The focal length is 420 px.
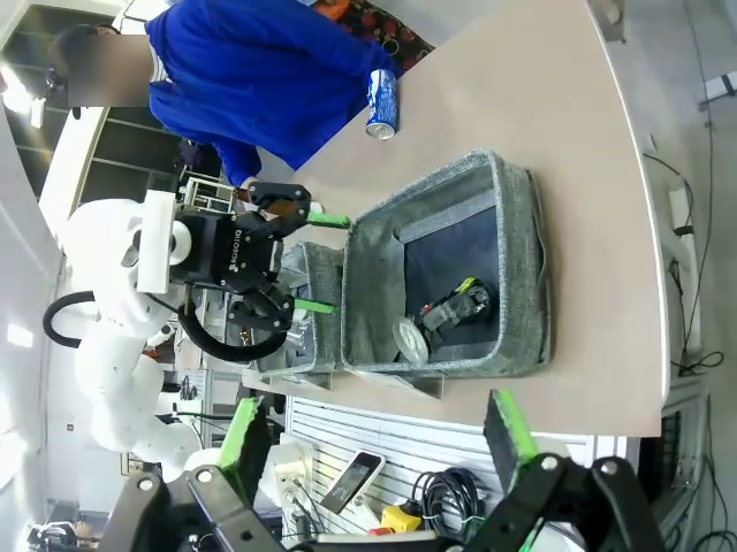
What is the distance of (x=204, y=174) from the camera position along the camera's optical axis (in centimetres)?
580.4

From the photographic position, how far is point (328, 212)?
34.83 inches

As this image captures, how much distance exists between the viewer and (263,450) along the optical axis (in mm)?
132

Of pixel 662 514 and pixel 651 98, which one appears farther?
pixel 651 98

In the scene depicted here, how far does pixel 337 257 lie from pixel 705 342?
103.6 centimetres

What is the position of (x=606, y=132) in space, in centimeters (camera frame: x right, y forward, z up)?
(24.5, 36.0, 15.7)

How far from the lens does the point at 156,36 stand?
68.2 cm

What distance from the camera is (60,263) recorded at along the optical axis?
486.2 cm

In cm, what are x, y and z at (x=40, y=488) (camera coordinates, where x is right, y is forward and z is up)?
(-448.5, 385.0, -279.2)

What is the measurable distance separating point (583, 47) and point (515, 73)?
0.108 metres

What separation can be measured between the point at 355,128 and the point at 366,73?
190 millimetres

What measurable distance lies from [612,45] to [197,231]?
1563 millimetres

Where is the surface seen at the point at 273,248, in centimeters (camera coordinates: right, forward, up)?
(-9.2, 39.0, 3.4)

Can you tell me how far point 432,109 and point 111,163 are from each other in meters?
6.450

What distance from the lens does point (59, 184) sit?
4.574 metres

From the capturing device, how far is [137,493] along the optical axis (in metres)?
0.083

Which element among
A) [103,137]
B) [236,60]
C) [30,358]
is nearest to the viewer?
[236,60]

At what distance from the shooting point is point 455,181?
471 mm

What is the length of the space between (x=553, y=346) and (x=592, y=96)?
277 mm

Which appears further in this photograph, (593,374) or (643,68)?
(643,68)

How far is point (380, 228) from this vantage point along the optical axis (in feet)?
2.034

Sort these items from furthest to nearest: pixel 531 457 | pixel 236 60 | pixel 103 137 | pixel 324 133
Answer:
pixel 103 137 → pixel 324 133 → pixel 236 60 → pixel 531 457

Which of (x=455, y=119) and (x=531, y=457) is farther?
(x=455, y=119)
